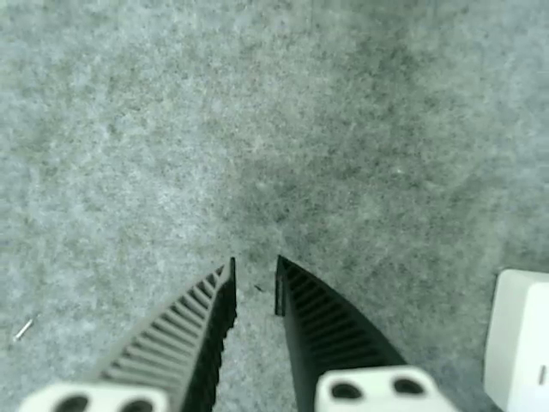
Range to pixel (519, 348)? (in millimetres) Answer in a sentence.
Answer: The distance between the lens and pixel (519, 348) is 129 mm.
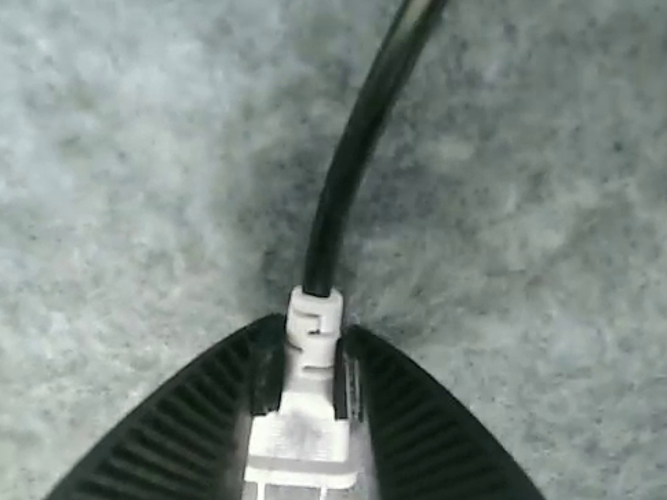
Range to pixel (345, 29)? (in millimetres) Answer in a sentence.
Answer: The distance between the lens and pixel (345, 29) is 94 mm.
